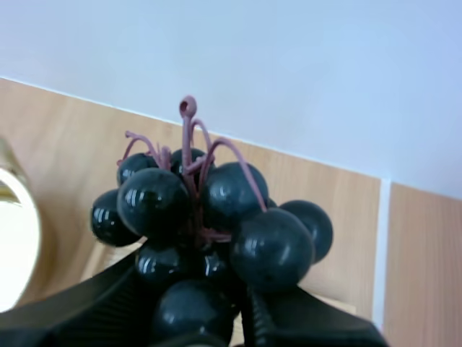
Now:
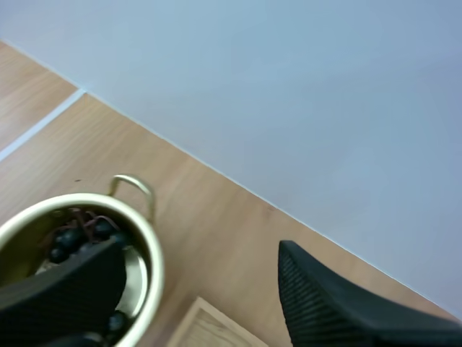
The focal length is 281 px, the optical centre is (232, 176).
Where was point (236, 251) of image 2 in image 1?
hidden
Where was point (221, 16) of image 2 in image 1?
out of view
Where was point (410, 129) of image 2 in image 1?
out of view
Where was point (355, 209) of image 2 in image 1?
[235, 91]
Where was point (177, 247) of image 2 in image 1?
[76, 194]
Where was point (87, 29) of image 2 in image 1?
out of view
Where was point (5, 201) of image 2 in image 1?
out of view
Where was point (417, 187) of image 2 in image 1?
[265, 33]
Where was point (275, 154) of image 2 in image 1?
[128, 55]
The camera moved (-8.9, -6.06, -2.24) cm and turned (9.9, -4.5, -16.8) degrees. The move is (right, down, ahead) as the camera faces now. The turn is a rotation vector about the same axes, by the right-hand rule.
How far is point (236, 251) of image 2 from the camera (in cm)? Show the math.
Match in image 1: hidden, so can't triangulate
Depth by eye ≈ 34.7 cm
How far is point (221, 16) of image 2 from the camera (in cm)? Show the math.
Match in image 1: out of view, so can't triangulate
Depth by eye ≈ 20.3 cm
